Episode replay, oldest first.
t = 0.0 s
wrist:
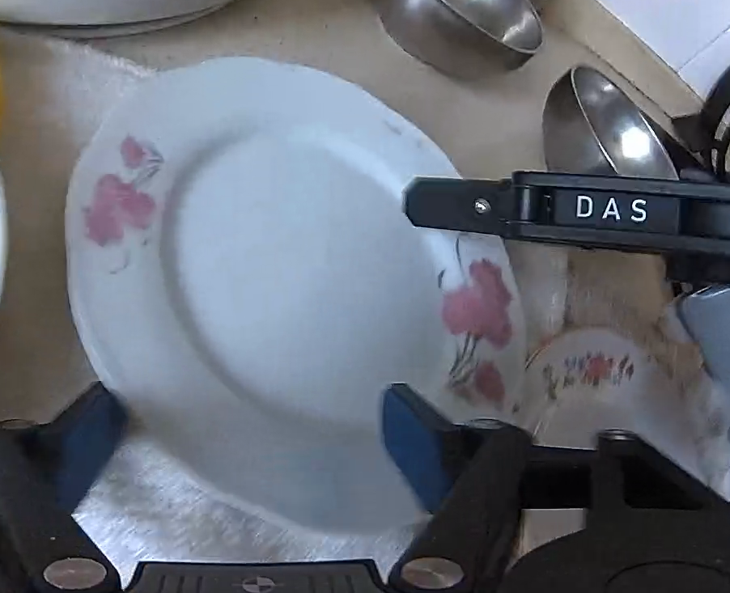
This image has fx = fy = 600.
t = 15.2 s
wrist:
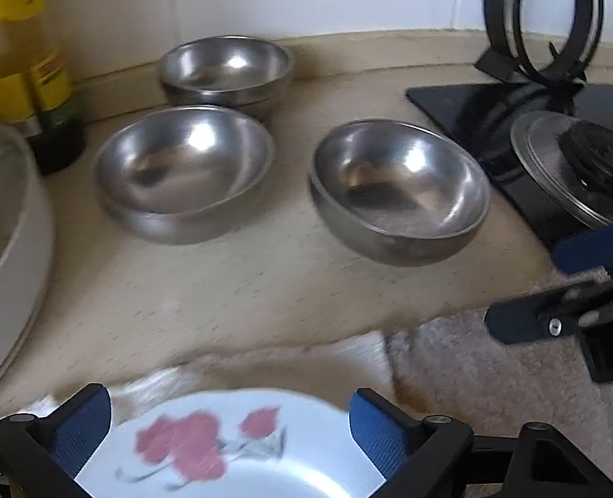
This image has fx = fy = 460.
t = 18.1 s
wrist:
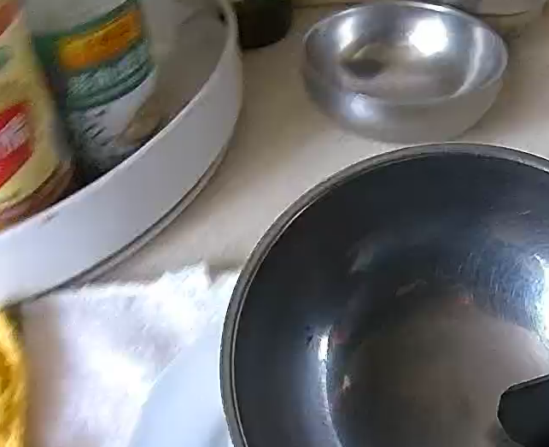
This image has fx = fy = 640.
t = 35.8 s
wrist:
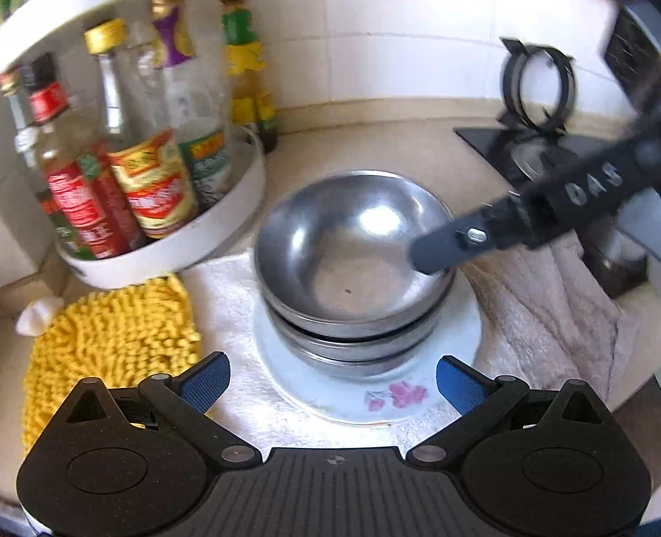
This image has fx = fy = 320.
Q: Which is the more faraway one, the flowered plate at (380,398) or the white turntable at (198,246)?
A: That would be the white turntable.
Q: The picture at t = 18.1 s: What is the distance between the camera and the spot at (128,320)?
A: Its depth is about 0.282 m.
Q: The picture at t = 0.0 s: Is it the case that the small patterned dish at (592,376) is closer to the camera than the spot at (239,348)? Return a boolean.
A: False
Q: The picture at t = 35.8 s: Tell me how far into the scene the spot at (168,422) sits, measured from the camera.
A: It's roughly 0.068 m from the lens.
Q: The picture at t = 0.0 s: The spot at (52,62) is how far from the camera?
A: I'd say 0.173 m.
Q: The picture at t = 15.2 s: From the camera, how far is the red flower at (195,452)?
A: Its depth is about 0.176 m.
